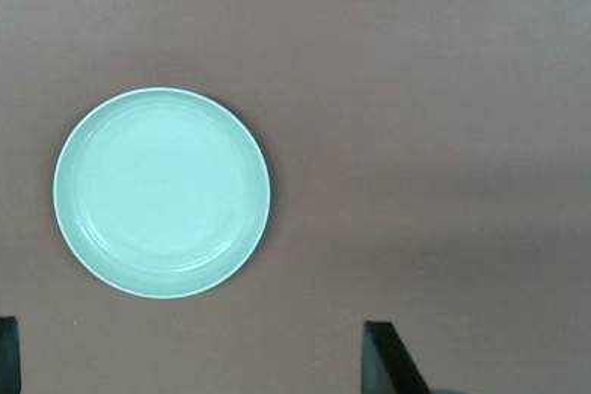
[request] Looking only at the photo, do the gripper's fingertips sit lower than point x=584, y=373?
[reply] no
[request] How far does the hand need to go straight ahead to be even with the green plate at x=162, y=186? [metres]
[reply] 0.389 metres
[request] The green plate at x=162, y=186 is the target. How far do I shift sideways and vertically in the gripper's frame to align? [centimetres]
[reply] left by 5.4 centimetres, down by 4.7 centimetres
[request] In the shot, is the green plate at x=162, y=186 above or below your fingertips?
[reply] above
